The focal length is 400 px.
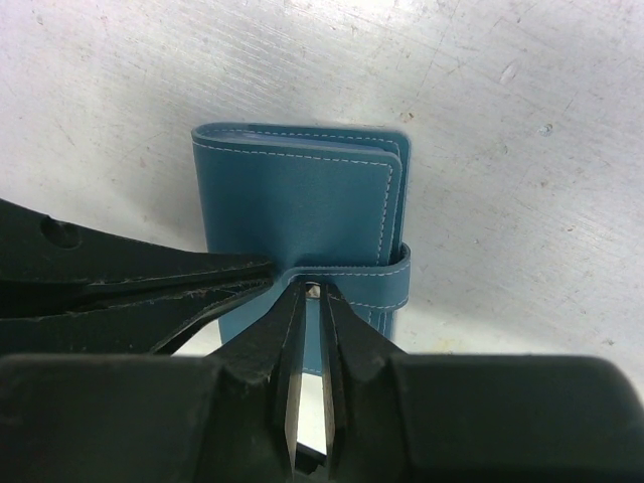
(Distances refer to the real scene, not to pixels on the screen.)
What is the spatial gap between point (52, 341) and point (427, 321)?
134 mm

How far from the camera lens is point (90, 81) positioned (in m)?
0.154

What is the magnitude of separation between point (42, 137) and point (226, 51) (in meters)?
0.100

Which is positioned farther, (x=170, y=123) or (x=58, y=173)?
(x=58, y=173)

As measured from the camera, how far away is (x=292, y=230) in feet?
0.475

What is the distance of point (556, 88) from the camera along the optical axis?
116 millimetres

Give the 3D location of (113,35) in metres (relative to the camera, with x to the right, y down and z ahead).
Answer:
(-0.075, -0.074, 0.143)

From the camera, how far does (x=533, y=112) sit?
0.120m

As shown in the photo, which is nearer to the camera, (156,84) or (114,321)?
(114,321)

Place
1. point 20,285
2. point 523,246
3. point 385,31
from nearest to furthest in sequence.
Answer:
point 20,285
point 385,31
point 523,246

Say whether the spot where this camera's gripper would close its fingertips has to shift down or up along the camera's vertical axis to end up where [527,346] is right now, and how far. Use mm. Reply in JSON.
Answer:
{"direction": "down", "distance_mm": 25}

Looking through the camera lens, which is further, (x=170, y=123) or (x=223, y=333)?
(x=223, y=333)

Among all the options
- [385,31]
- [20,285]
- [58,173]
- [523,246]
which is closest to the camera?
[20,285]

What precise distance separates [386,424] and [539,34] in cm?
11.8

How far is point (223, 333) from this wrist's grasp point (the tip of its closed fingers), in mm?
57

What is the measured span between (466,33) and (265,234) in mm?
93

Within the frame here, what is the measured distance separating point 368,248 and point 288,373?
68 mm

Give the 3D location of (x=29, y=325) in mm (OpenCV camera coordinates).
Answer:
(-53, 16, 72)

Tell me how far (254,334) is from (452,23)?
0.103m

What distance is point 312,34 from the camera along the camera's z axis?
12.6 cm

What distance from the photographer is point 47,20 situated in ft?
0.480

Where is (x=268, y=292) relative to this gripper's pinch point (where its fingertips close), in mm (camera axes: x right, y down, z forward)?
(-18, 2, 11)

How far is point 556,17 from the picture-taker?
108mm

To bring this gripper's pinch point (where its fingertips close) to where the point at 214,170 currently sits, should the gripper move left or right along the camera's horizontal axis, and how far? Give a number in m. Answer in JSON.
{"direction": "left", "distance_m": 0.034}

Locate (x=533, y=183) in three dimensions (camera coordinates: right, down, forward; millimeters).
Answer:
(71, -19, 130)

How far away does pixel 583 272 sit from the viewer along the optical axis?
0.140 meters

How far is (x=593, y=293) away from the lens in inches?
5.60
